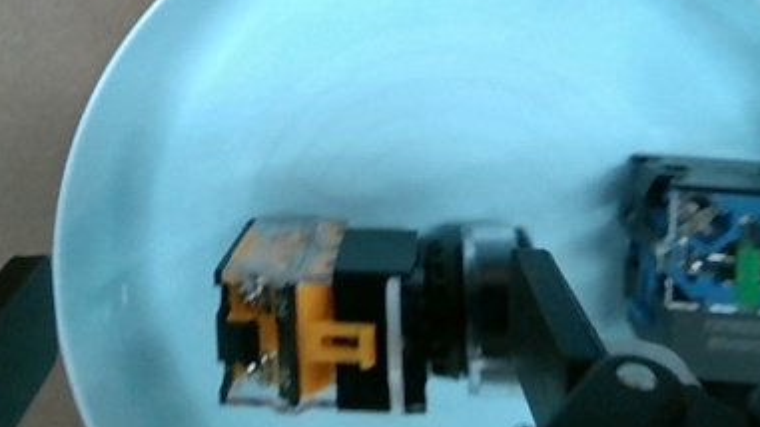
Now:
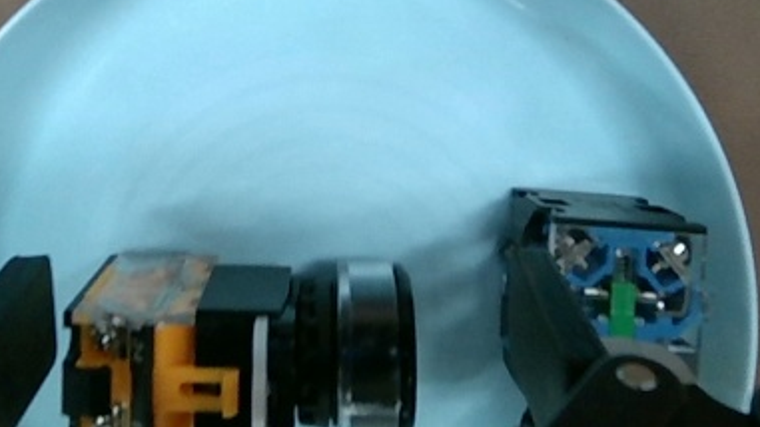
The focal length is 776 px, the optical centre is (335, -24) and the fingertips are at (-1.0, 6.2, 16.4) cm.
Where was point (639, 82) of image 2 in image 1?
out of view
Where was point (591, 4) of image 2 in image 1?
out of view
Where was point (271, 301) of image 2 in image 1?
[401, 263]
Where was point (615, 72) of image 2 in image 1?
[739, 38]
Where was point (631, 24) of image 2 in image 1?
out of view
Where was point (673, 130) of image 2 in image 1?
out of view
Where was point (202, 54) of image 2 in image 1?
[325, 32]
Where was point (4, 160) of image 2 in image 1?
[152, 134]
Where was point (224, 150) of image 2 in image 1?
[350, 120]
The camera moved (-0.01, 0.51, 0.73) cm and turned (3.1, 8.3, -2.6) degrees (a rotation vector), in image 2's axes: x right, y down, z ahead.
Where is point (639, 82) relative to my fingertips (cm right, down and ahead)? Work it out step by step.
Same point in image 1: out of view, so can't triangulate
Depth by eye ≈ 17.1 cm
Right of the camera = (x - centre x) * depth / focal length = (639 - 335) * 17.1 / 776 = 6.7 cm
Down from the camera = (y - centre y) * depth / focal length = (82 - (-24)) * 17.1 / 776 = 2.3 cm
From the fingertips = (right, down, depth) - fingertips = (6.7, 2.3, 17.1) - (-1.0, 6.2, 16.4) = (7.7, -3.9, 0.7) cm
Is that point where the fingertips would close? no
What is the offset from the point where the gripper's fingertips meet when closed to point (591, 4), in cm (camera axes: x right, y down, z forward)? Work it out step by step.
Same point in image 1: out of view, so can't triangulate
Depth by eye ≈ 16.7 cm
Right of the camera = (x - centre x) * depth / focal length = (591 - 335) * 16.7 / 776 = 5.5 cm
Down from the camera = (y - centre y) * depth / focal length = (4 - (-24)) * 16.7 / 776 = 0.6 cm
From the fingertips = (right, down, depth) - fingertips = (5.5, 0.6, 16.7) - (-1.0, 6.2, 16.4) = (6.5, -5.6, 0.3) cm
Is that point where the fingertips would close? no
